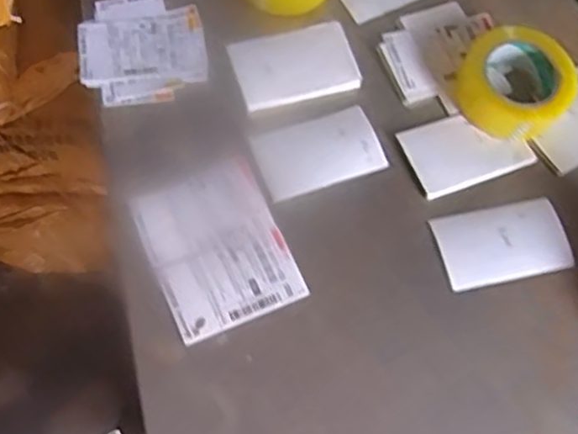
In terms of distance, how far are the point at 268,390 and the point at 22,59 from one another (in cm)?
55.3

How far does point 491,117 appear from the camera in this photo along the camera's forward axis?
71.7 cm

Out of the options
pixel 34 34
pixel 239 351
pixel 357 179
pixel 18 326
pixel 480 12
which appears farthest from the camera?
pixel 18 326

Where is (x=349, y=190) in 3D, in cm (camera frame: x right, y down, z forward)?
(6.0, -2.7, 68.5)

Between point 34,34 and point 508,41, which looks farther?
point 34,34

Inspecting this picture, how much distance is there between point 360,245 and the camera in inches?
26.34

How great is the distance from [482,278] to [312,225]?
172 millimetres

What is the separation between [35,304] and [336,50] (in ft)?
2.842

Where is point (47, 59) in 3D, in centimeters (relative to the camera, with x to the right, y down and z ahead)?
(-32.3, -21.1, 86.9)

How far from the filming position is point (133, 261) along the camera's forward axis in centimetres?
63.7

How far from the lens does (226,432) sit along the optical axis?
22.95 inches

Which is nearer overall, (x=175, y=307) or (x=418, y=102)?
(x=175, y=307)

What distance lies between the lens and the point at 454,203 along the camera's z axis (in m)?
0.694

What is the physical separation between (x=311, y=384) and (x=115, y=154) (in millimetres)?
305

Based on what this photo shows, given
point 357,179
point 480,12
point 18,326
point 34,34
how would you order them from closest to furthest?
point 357,179 → point 480,12 → point 34,34 → point 18,326

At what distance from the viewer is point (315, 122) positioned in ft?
2.312

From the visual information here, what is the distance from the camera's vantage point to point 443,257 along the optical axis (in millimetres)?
671

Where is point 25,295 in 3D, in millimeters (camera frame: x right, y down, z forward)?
(-525, 157, 1289)

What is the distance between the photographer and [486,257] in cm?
67.2

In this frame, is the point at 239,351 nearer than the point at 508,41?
Yes

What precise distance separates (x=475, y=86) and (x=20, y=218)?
29.13 inches

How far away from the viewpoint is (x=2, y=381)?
1281mm

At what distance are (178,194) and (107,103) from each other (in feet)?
0.428
